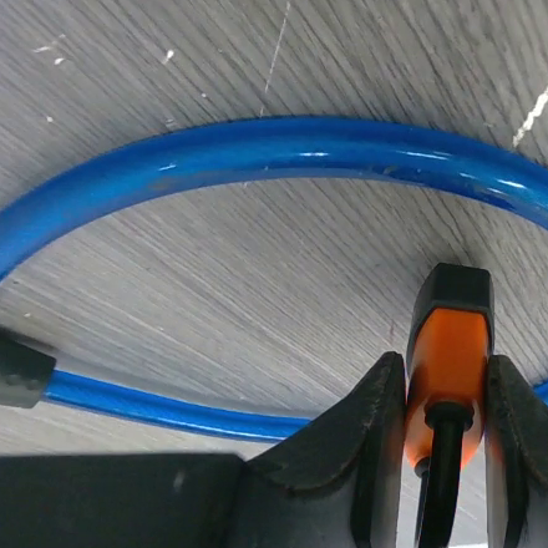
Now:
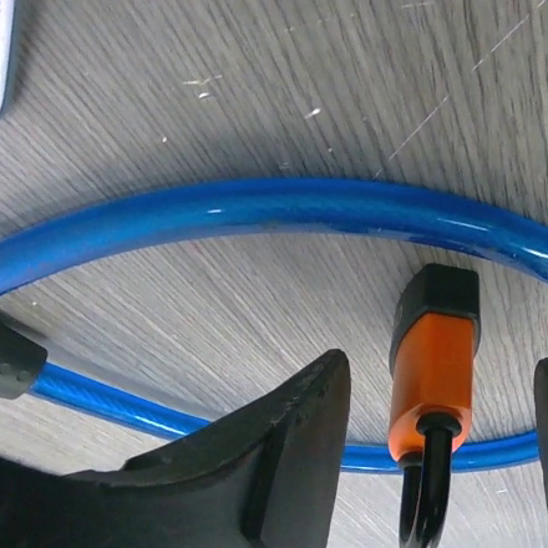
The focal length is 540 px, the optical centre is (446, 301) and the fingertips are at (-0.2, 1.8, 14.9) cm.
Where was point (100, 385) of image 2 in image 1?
[113, 387]
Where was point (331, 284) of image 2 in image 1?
[275, 246]
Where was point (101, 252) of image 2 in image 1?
[39, 243]
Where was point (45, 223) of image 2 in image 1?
out of view
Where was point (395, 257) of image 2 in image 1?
[321, 203]
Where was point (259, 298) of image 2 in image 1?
[218, 276]
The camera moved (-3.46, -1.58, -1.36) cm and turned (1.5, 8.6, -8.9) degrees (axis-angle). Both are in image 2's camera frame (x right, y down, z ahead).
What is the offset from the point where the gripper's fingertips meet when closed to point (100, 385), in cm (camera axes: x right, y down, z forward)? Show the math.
Same point in image 1: (113, 387)
Lens distortion: small
With the camera's turn undone = (113, 387) rotated by (-1.5, -8.6, 8.9) degrees = (-25, 347)
Shift in x = -25 - 100 = -125 px
Pixels from centre = -25 - 446 = -471 px
Depth = (focal length · move right - pixels from centre · move ahead) / shift = (540 · (-3.46) - (-471) · (-1.36)) / (-125) = (-1868.4 - 640.56) / (-125) = -2508.96 / (-125) = 20.1 cm
Right of the camera = (x - centre x) · depth / focal length = (100 - 446) · 20.1 / 540 = -12.9 cm
Down from the camera = (y - centre y) · depth / focal length = (385 - 301) · 20.1 / 540 = 3.1 cm
Offset = (right, down, depth) - fingertips = (-12.9, 3.1, 20.1) - (-0.2, 1.8, 14.9) = (-12.7, 1.3, 5.2) cm
Would closing now pinch that exact spot? no
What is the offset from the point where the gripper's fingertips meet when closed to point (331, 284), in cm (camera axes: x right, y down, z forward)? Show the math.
Same point in image 1: (275, 246)
Lens distortion: small
With the camera's turn undone = (275, 246) rotated by (-1.5, -8.6, 8.9) degrees = (192, 224)
Shift in x = 192 - 331 = -139 px
Pixels from centre = 192 - 446 = -254 px
Depth = (focal length · move right - pixels from centre · move ahead) / shift = (540 · (-3.46) - (-254) · (-1.36)) / (-139) = (-1868.4 - 345.44) / (-139) = -2213.84 / (-139) = 15.9 cm
Right of the camera = (x - centre x) · depth / focal length = (331 - 446) · 15.9 / 540 = -3.4 cm
Down from the camera = (y - centre y) · depth / focal length = (284 - 301) · 15.9 / 540 = -0.5 cm
Offset = (right, down, depth) - fingertips = (-3.4, -0.5, 15.9) - (-0.2, 1.8, 14.9) = (-3.2, -2.3, 1.0) cm
Would closing now pinch that exact spot? no
